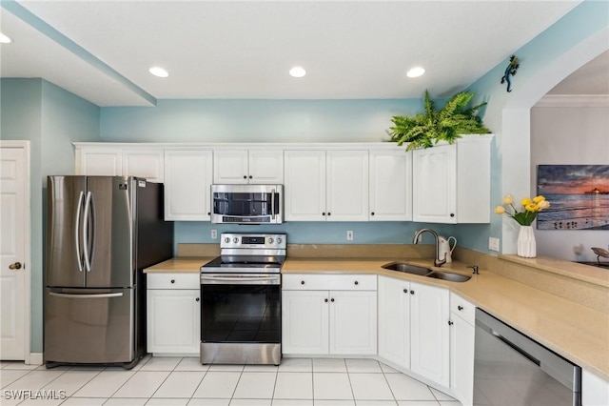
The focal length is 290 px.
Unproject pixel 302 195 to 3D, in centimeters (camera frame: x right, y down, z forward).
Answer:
(-3, -8, 315)

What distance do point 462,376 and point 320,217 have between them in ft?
5.88

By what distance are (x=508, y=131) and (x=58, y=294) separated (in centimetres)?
425

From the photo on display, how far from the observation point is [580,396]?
1.19 m

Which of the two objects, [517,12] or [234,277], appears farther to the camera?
[234,277]

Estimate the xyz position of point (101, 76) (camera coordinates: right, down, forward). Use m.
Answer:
(-1.85, -1.15, 2.65)

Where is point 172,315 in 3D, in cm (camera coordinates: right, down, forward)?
(-128, 109, 283)

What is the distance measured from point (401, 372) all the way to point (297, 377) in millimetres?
931

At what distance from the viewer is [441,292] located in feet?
7.52

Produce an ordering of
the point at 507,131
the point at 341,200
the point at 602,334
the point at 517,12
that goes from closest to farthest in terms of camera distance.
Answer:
the point at 602,334 → the point at 517,12 → the point at 507,131 → the point at 341,200

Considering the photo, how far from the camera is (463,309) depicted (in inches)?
81.0

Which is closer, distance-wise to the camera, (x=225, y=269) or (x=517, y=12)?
(x=517, y=12)

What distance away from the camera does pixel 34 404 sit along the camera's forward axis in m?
2.19

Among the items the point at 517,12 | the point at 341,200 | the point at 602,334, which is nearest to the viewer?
the point at 602,334

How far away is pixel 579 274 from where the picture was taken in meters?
1.82

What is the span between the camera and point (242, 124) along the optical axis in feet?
11.4

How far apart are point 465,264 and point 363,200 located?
121 cm

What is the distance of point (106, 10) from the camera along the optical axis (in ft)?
6.07

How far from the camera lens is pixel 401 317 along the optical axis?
2.59 meters

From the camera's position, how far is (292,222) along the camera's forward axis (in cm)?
343

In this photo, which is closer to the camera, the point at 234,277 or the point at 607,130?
the point at 234,277

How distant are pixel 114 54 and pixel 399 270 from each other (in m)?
3.32

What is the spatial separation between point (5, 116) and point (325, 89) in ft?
10.1
